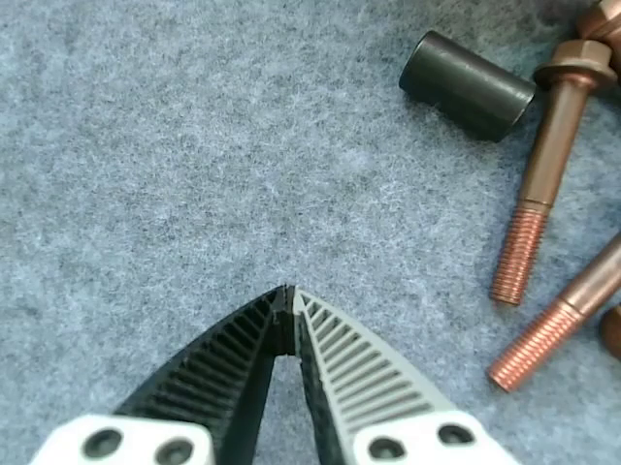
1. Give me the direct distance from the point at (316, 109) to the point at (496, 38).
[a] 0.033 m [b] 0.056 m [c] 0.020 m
b
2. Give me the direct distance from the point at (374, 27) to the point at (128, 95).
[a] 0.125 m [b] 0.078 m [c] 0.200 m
b
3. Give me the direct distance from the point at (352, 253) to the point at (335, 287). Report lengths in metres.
0.012 m
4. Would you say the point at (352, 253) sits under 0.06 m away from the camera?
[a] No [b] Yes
a
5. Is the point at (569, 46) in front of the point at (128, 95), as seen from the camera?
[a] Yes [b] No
a
